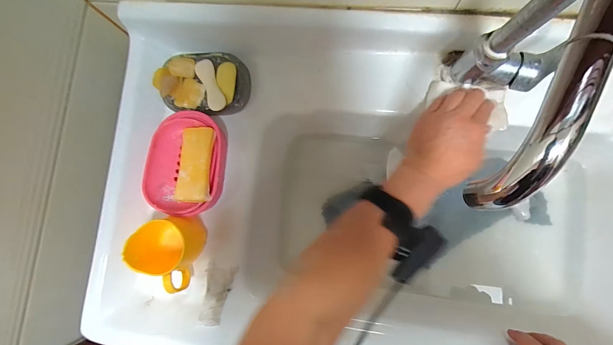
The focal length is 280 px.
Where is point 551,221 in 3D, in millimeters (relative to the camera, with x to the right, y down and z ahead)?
(424, 85, 485)

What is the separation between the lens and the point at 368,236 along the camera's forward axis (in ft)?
0.91

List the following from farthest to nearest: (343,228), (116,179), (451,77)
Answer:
(116,179) > (451,77) > (343,228)

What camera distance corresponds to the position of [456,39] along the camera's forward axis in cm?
36.3

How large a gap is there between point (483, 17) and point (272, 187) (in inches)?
15.05

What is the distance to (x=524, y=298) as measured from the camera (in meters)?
0.49

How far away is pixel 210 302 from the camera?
0.41 metres

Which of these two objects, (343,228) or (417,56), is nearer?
(343,228)

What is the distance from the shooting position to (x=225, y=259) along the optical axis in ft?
1.40

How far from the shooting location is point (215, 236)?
0.43 m

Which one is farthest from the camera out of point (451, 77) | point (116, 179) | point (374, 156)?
point (374, 156)

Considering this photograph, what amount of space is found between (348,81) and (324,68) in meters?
0.04

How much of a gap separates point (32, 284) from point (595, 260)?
840mm

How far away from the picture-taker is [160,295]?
1.444 ft

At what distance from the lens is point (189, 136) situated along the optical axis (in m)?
0.42

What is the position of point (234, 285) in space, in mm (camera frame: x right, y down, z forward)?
(-110, 172, 429)

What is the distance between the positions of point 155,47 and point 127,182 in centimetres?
21.9

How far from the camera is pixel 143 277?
1.423ft

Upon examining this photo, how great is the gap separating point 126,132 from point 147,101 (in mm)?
61

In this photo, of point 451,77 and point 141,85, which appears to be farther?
point 141,85

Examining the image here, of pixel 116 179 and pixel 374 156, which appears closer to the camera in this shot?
pixel 116 179

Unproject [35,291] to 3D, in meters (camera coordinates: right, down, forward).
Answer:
(-0.387, 0.171, 0.401)

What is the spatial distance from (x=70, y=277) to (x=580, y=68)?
66.4 cm
